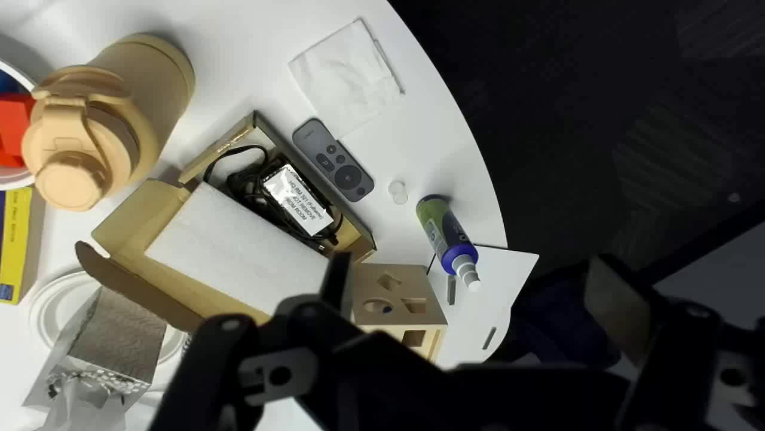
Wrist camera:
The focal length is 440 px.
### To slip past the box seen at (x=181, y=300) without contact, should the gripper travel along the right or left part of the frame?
right

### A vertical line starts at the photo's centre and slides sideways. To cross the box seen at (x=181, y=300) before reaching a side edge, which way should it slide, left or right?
left

